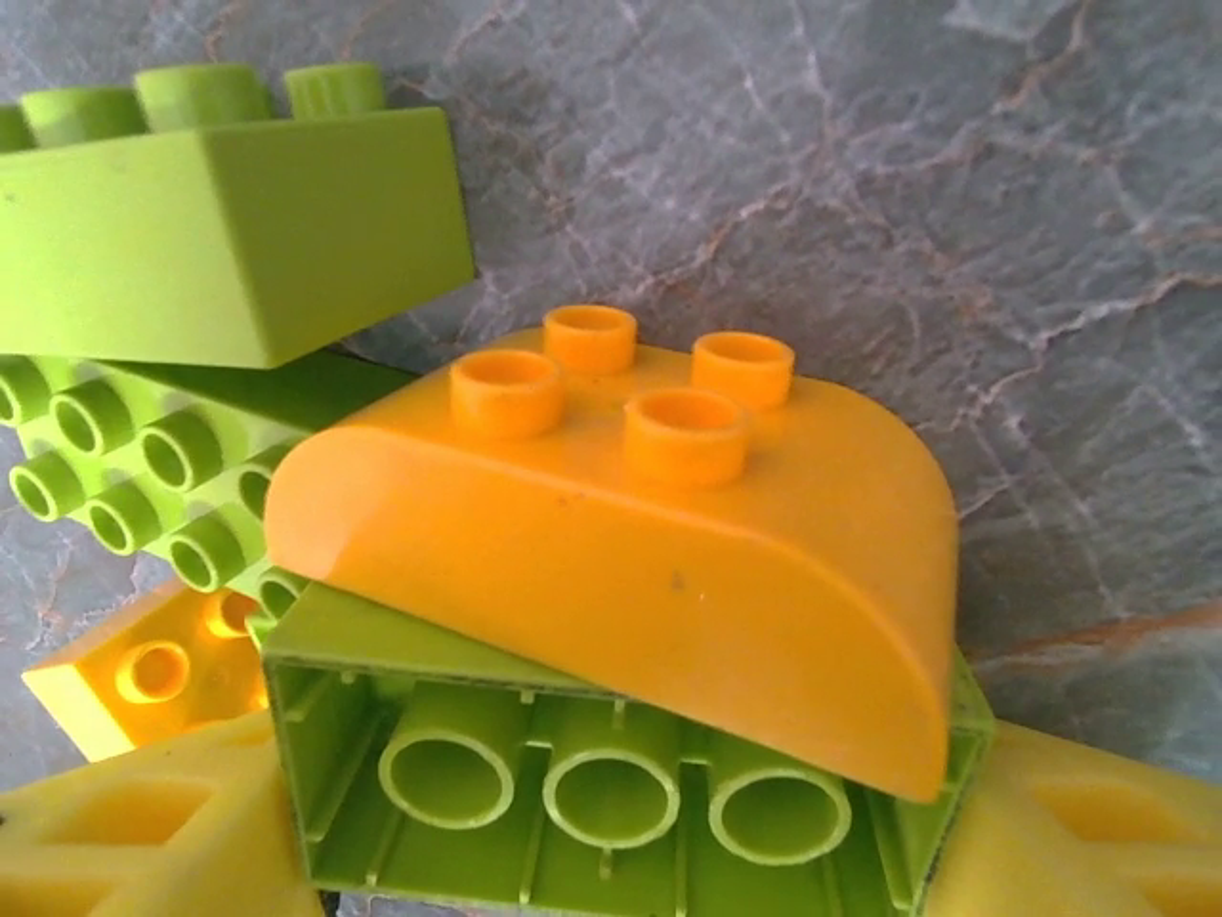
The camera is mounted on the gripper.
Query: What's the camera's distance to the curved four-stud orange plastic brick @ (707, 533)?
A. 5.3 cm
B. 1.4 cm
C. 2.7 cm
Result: A
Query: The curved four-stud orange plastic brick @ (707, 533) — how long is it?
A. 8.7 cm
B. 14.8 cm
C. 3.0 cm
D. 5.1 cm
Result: D
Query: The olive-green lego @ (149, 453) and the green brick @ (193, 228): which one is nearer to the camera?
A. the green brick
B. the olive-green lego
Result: A
